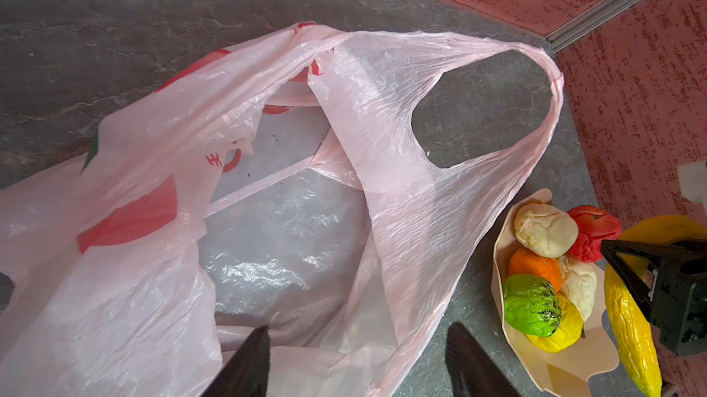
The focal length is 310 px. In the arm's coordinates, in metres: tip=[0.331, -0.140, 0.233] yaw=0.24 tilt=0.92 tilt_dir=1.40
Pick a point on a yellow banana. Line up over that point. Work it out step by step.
Yellow banana: at (632, 321)
Where the gripper would land: (241, 307)
Error right in the image ≈ 0.314 m
Error up in the image ≈ -0.013 m
Image right, in the arm's axes = (cos(yaw), sin(yaw)) = (cos(0.24), sin(0.24)) = (0.971, 0.238)
Image up, in the arm's axes = (-sin(yaw), cos(yaw)) = (-0.238, 0.971)
Move = error right × image right + error up × image up = 0.314 × (0.971, 0.238) + (-0.013) × (-0.238, 0.971) = (0.308, 0.062) m
New position = tip + move = (0.331, -0.140) + (0.308, 0.062) = (0.639, -0.078) m
Distance to move = √(0.308² + 0.062²) = 0.314 m
Lined up to begin with (within 0.02 m)? 0.314 ≥ 0.02, so no
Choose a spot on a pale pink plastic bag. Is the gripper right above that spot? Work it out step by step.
Pale pink plastic bag: at (257, 204)
Where the gripper would land: (241, 307)
Error right in the image ≈ 0.004 m
Error up in the image ≈ 0.091 m
Image right, in the arm's axes = (cos(yaw), sin(yaw)) = (cos(0.24), sin(0.24)) = (0.971, 0.238)
Image up, in the arm's axes = (-sin(yaw), cos(yaw)) = (-0.238, 0.971)
Move = error right × image right + error up × image up = 0.004 × (0.971, 0.238) + 0.091 × (-0.238, 0.971) = (-0.018, 0.089) m
New position = tip + move = (0.331, -0.140) + (-0.018, 0.089) = (0.313, -0.051) m
Distance to move = √((-0.018)² + 0.089²) = 0.091 m
Lined up (within 0.02 m)? 0.091 ≥ 0.02, so no
